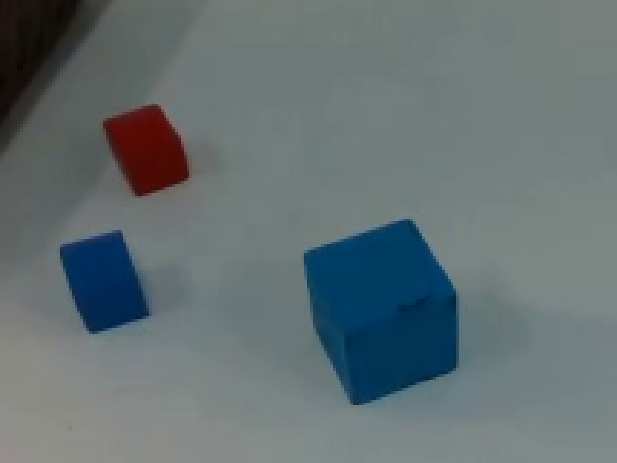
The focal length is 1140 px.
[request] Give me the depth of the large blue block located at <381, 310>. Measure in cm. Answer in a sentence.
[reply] The estimated depth of the large blue block located at <381, 310> from the camera is 45.1 cm.
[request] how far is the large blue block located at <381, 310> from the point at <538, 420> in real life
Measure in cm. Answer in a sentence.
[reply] The estimated distance from the large blue block located at <381, 310> to the point at <538, 420> is 8.3 cm.
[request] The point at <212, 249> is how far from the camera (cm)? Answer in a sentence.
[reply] Judging by eye, the point at <212, 249> is 55.4 cm from the camera.
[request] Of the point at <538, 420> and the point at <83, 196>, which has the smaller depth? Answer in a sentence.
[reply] Comparing the point at <538, 420> with the point at <83, 196>, the nearer to the camera is the point at <538, 420>.
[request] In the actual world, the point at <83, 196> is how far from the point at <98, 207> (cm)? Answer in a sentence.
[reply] A string stretched from the point at <83, 196> to the point at <98, 207> would measure 1.3 cm.
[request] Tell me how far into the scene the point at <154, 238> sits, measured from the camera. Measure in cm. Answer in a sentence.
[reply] From where the picture was taken, the point at <154, 238> is about 56.4 cm away.
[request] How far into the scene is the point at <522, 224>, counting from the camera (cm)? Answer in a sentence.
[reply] From where the picture was taken, the point at <522, 224> is about 55.0 cm away.
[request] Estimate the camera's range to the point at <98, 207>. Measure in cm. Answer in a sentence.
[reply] Measured from the camera, the point at <98, 207> is 58.3 cm away.
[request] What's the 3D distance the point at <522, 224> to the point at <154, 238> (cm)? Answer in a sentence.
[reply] The vector from the point at <522, 224> to the point at <154, 238> has a length of 17.8 cm.
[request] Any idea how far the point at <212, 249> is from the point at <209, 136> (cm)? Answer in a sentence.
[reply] As the crow flies, the point at <212, 249> to the point at <209, 136> is 8.6 cm.
